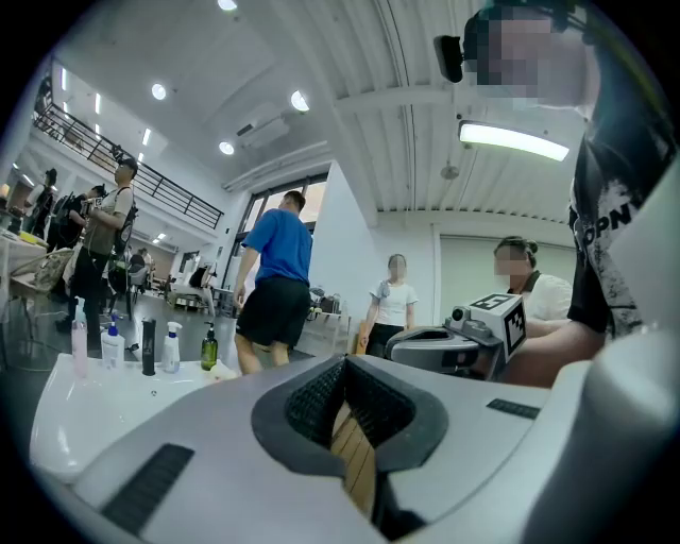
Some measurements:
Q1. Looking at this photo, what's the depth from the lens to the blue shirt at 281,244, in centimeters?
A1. Estimated at 90.4 cm.

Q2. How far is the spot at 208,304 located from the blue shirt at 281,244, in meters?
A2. My estimate is 4.256 m.

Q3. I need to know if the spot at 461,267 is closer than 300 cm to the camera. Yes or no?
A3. yes

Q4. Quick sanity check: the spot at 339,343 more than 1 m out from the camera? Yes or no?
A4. yes

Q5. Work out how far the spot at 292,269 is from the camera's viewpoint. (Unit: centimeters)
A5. Looks like 92.2 cm.

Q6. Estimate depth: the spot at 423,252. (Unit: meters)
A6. I'd say 2.391 m.

